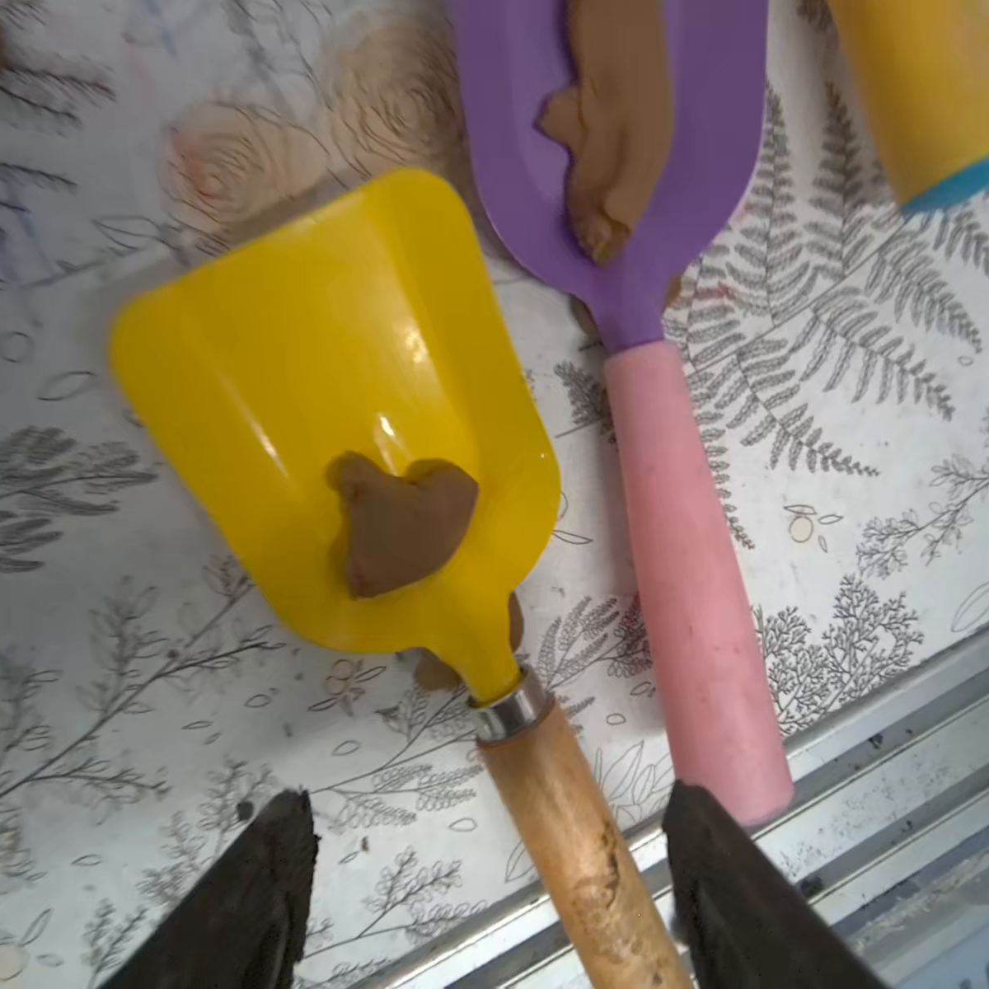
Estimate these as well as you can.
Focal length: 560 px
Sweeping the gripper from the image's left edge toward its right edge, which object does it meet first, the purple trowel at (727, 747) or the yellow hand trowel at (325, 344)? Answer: the yellow hand trowel
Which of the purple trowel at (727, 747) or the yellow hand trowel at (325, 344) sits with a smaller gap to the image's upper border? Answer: the yellow hand trowel
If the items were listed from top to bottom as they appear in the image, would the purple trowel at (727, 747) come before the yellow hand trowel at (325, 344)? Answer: no
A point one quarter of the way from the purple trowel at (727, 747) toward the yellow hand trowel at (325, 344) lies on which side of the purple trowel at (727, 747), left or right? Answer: left
